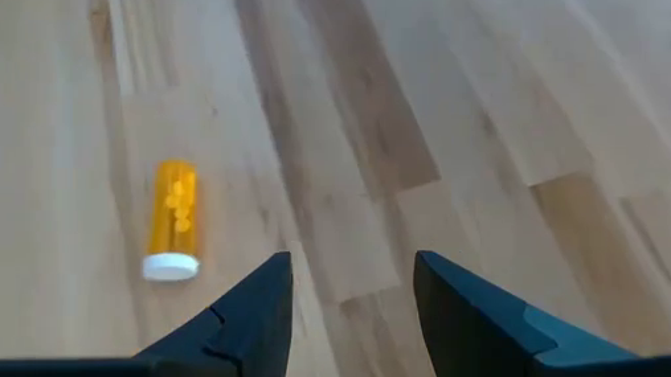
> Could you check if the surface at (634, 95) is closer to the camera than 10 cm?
no
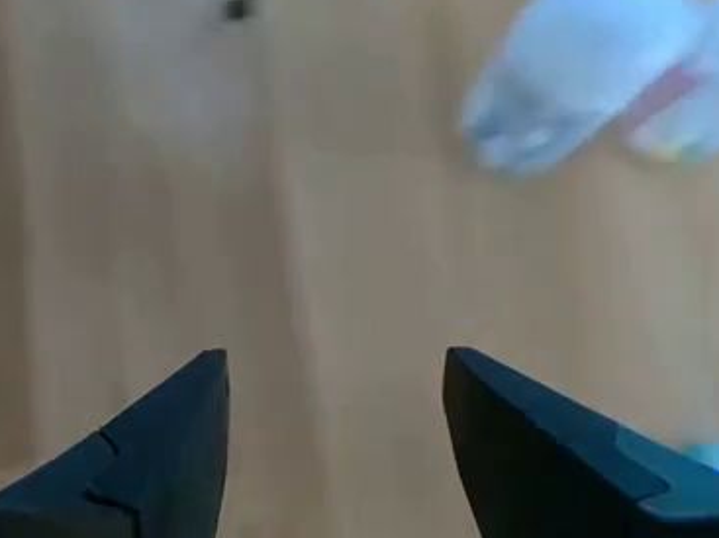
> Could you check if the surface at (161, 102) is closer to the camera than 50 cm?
yes
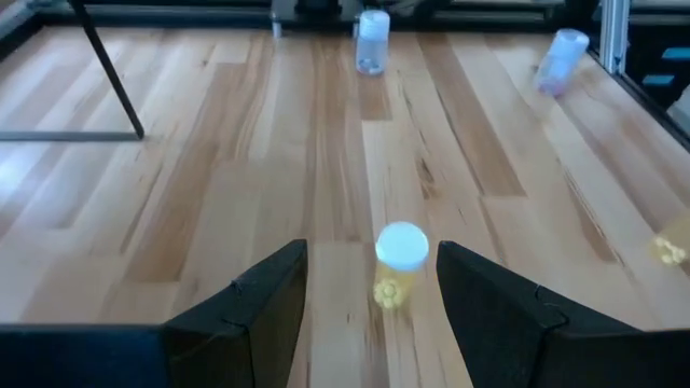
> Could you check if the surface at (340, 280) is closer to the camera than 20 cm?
no
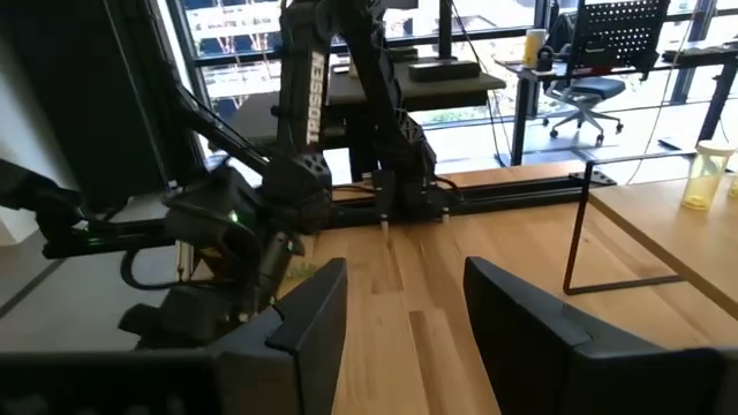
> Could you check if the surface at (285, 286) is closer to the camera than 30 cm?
no
